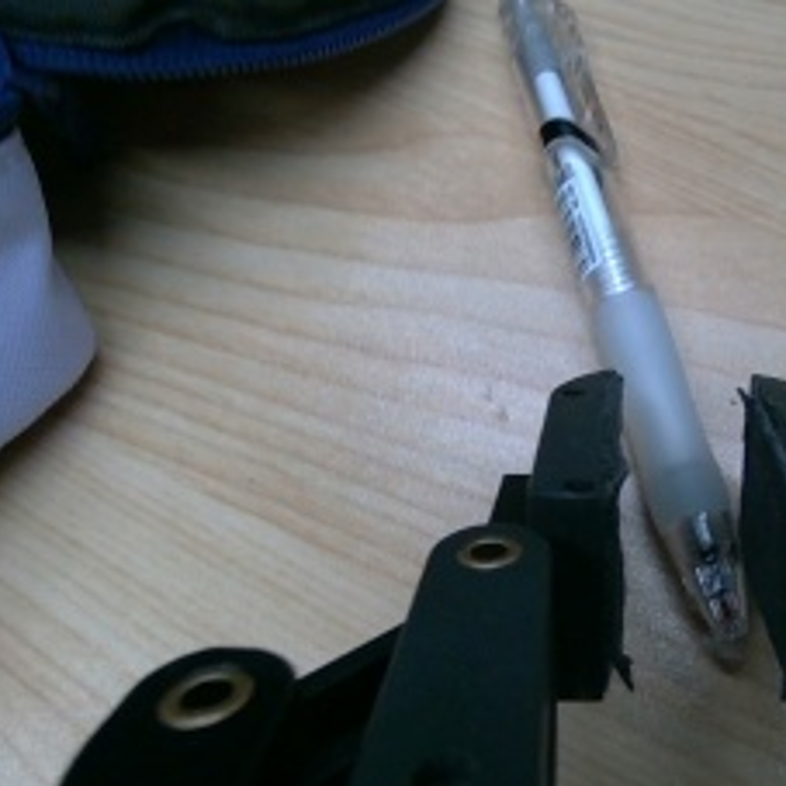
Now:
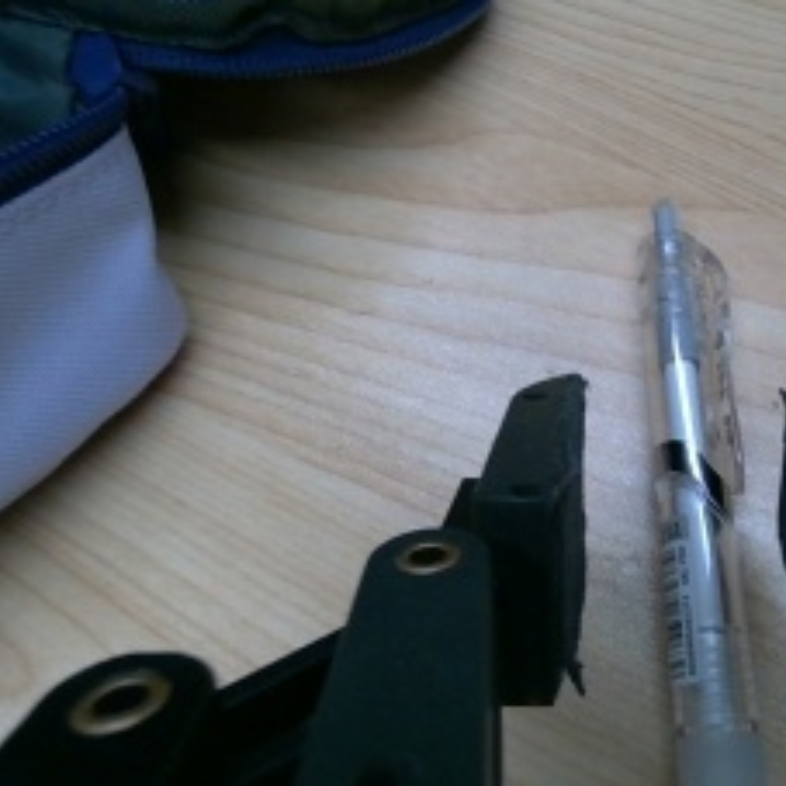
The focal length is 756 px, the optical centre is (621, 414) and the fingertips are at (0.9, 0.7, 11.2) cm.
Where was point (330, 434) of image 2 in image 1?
[242, 466]
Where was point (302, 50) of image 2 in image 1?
[215, 48]
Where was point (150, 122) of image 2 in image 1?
[63, 130]
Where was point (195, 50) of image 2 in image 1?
[93, 49]
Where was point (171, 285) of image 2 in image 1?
[77, 301]
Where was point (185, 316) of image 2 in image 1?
[93, 335]
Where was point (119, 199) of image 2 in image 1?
[12, 204]
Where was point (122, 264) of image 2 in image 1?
[15, 275]
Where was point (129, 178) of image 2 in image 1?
[24, 183]
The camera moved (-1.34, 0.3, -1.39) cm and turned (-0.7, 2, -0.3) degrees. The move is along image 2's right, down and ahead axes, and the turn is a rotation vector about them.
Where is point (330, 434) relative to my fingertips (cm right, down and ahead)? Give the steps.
Match in image 1: (242, 466)
Lens distortion: small
Without the rotation = (242, 466) rotated by (0.7, -2, 0.3) degrees = (208, 456)
Parallax in x = 208 - 330 = -122 px
Pixels from centre = 208 - 621 = -413 px
Depth = (focal length * move right - pixels from centre * move ahead) / parallax = (756 * (-1.34) - (-413) * (-1.39)) / (-122) = (-1013.04 - 574.07) / (-122) = -1587.11 / (-122) = 13.0 cm
Right of the camera = (x - centre x) * depth / focal length = (330 - 621) * 13.0 / 756 = -5.0 cm
Down from the camera = (y - centre y) * depth / focal length = (434 - 414) * 13.0 / 756 = 0.3 cm
Offset = (right, down, depth) - fingertips = (-5.0, 0.3, 13.0) - (0.9, 0.7, 11.2) = (-5.9, -0.4, 1.8) cm
Would closing now pinch that exact spot? no
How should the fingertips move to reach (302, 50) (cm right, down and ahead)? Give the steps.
Match in image 1: (215, 48)
Lens distortion: small
Without the rotation = (215, 48) rotated by (0.7, -2, 0.3) degrees = (180, 27)
Parallax in x = 180 - 302 = -122 px
Pixels from centre = 180 - 621 = -441 px
Depth = (focal length * move right - pixels from centre * move ahead) / parallax = (756 * (-1.34) - (-441) * (-1.39)) / (-122) = (-1013.04 - 612.99) / (-122) = -1626.03 / (-122) = 13.3 cm
Right of the camera = (x - centre x) * depth / focal length = (302 - 621) * 13.3 / 756 = -5.6 cm
Down from the camera = (y - centre y) * depth / focal length = (50 - 414) * 13.3 / 756 = -6.4 cm
Offset = (right, down, depth) - fingertips = (-5.6, -6.4, 13.3) - (0.9, 0.7, 11.2) = (-6.5, -7.1, 2.1) cm
Would closing now pinch that exact spot? no
